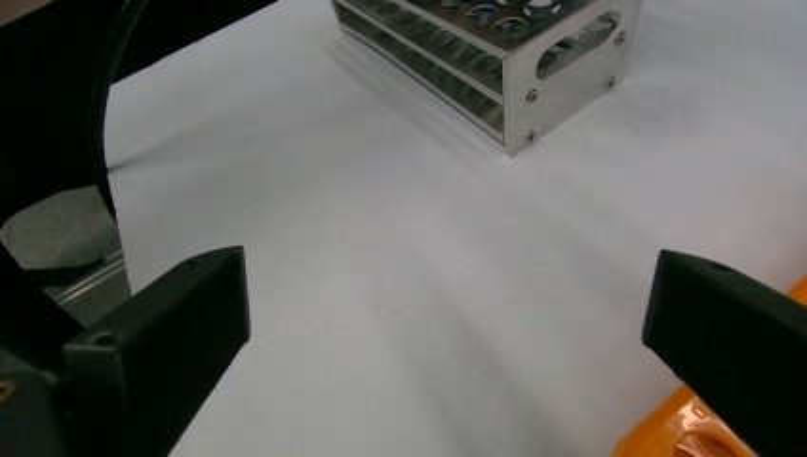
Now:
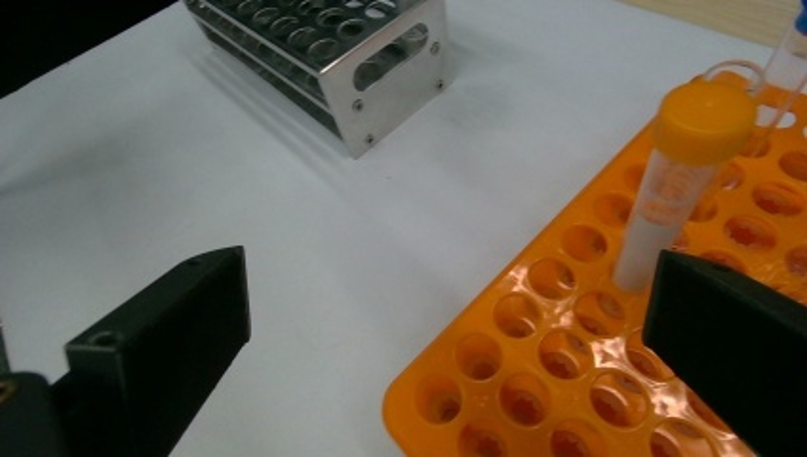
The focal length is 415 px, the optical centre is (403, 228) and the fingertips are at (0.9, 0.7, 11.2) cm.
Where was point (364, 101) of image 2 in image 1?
[539, 92]
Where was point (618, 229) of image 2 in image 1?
out of view
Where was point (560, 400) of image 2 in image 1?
out of view
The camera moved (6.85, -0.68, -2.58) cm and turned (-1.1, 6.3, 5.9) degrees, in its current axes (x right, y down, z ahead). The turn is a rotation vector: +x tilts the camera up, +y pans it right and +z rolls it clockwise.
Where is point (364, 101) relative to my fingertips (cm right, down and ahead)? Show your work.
In image 1: (539, 92)
Lens distortion: small
With the camera's turn undone = (539, 92) rotated by (1.1, -6.3, -5.9) degrees = (476, 76)
Parallax in x = 476 − 364 = 112 px
Pixels from centre = 476 − 403 = 73 px
Depth = (focal length × move right − pixels from centre × move ahead) / parallax = (415 × 6.85 − 73 × (-2.58)) / 112 = (2842.75 − (-188.34)) / 112 = 3031.09 / 112 = 27.1 cm
Right of the camera = (x − centre x) × depth / focal length = (364 − 403) × 27.1 / 415 = -2.5 cm
Down from the camera = (y − centre y) × depth / focal length = (101 − 228) × 27.1 / 415 = -8.3 cm
Offset = (right, down, depth) − fingertips = (-2.5, -8.3, 27.1) − (0.9, 0.7, 11.2) = (-3.4, -9.0, 15.9) cm
Between the fingers? no
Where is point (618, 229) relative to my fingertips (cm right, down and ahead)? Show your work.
In image 1: out of view, so can't triangulate
Depth by eye ≈ 17.8 cm
Right of the camera = (x − centre x) × depth / focal length = (618 − 403) × 17.8 / 415 = 9.2 cm
Down from the camera = (y − centre y) × depth / focal length = (229 − 228) × 17.8 / 415 = 0.0 cm
Offset = (right, down, depth) − fingertips = (9.2, 0.0, 17.8) − (0.9, 0.7, 11.2) = (8.3, -0.7, 6.6) cm
Between the fingers? no
